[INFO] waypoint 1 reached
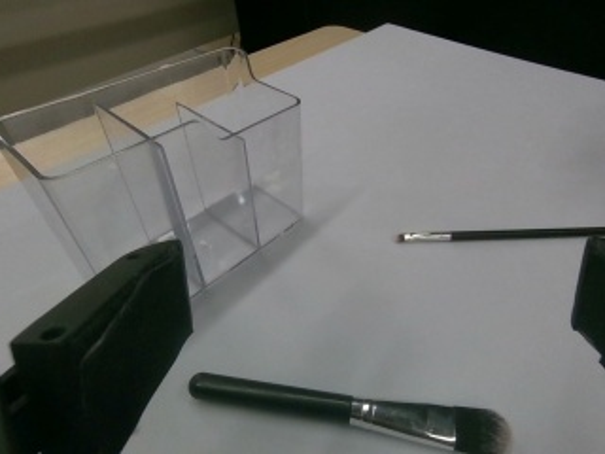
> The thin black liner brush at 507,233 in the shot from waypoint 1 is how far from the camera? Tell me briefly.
Roughly 10.2 inches.
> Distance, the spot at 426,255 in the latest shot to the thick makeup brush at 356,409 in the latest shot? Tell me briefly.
4.4 inches or so.
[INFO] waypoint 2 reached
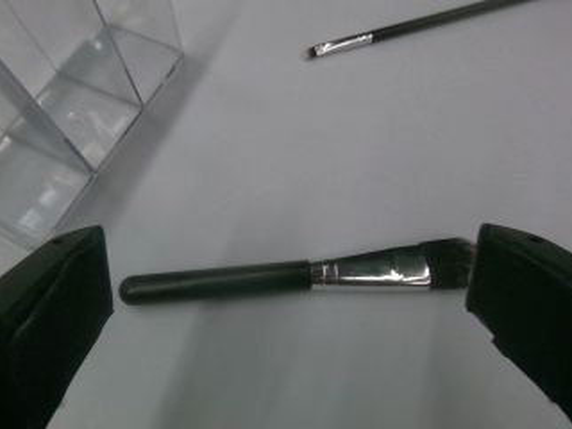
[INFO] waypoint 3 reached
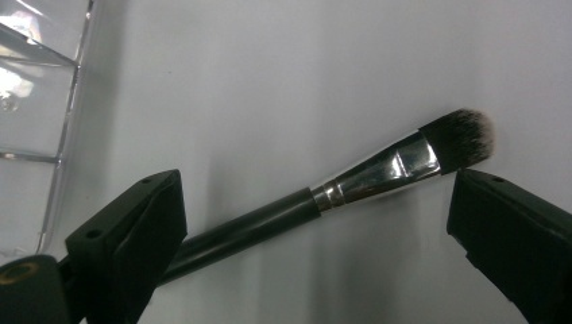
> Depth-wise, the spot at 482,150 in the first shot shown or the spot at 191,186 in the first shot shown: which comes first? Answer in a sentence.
I'd say the spot at 191,186 in the first shot shown.
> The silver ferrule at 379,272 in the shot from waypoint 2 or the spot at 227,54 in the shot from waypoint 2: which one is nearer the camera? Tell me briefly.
The silver ferrule at 379,272 in the shot from waypoint 2.
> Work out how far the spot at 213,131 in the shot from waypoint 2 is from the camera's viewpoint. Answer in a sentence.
I'd say 7.3 inches.
